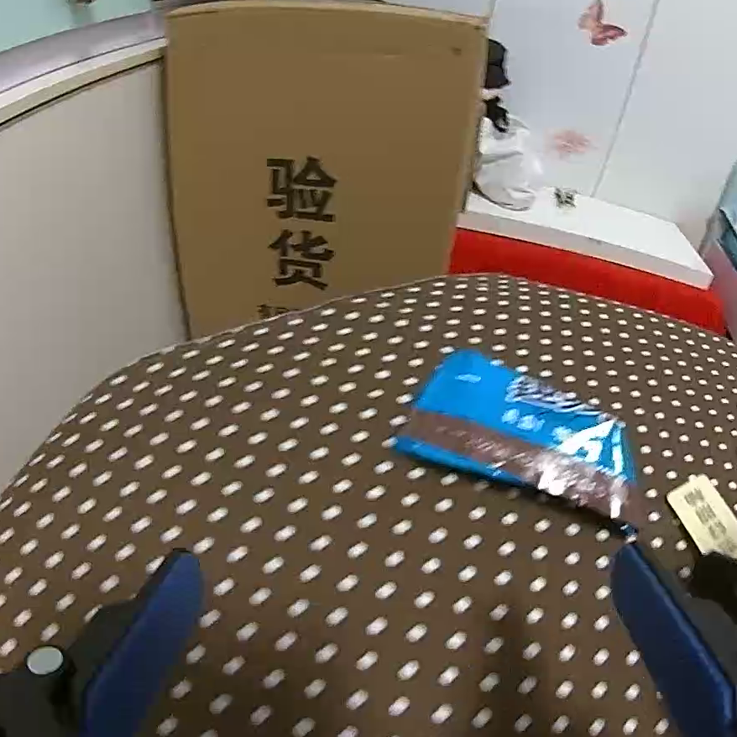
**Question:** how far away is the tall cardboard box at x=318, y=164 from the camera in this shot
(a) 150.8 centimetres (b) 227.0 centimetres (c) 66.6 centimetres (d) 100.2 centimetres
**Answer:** c

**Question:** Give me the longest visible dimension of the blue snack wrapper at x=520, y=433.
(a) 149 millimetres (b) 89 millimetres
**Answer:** b

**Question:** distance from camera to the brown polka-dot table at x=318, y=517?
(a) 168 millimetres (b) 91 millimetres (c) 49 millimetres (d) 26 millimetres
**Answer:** a

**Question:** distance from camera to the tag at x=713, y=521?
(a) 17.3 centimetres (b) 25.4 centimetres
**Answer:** a

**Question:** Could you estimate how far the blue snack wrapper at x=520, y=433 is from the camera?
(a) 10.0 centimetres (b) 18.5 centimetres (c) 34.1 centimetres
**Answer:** b

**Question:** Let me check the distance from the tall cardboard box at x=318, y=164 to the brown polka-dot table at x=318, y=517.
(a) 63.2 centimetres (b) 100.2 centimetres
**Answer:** a

